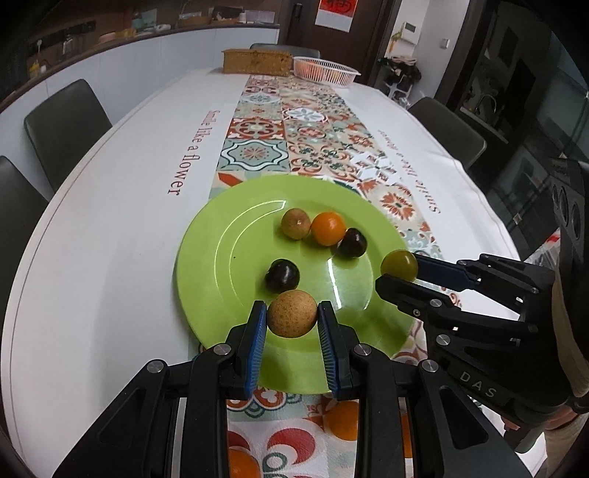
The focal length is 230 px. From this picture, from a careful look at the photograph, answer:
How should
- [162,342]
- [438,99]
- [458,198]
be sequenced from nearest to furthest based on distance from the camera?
1. [162,342]
2. [458,198]
3. [438,99]

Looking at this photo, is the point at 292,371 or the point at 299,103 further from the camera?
the point at 299,103

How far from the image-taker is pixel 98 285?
15.6cm

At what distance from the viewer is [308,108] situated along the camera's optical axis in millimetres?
449

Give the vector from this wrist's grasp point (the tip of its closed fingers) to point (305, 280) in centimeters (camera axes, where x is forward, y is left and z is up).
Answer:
(6.2, -1.2, 0.8)

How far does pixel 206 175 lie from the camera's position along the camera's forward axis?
10.22 inches

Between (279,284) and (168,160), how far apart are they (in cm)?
24.7

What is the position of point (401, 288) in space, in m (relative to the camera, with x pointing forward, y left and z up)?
(0.124, -0.066, -0.023)

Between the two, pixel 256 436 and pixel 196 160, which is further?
pixel 196 160

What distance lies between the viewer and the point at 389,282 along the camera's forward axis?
132 millimetres

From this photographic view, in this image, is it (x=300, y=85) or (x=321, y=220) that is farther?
(x=300, y=85)

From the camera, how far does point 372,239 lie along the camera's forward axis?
8.73 inches

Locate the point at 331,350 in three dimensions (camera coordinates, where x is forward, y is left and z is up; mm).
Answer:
(81, -15, -39)

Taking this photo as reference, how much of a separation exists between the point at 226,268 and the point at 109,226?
15.8 cm

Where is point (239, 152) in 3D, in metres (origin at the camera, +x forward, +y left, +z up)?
(0.298, 0.075, 0.140)

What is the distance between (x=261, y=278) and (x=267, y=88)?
581mm

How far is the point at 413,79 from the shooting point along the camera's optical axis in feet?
4.247

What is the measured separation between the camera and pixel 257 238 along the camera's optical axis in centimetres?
20.8

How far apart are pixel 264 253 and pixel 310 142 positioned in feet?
0.777

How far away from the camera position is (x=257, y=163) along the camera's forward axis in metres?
0.285

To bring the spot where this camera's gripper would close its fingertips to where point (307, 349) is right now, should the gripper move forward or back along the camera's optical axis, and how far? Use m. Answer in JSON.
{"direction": "forward", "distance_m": 0.023}

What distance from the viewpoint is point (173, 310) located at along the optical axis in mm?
162

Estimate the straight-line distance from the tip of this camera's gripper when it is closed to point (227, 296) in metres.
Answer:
0.062

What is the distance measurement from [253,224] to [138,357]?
0.161 metres

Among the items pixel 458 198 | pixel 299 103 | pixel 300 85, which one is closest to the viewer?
pixel 458 198

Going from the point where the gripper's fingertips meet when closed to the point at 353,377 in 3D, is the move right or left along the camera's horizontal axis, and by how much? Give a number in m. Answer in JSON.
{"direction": "right", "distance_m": 0.022}
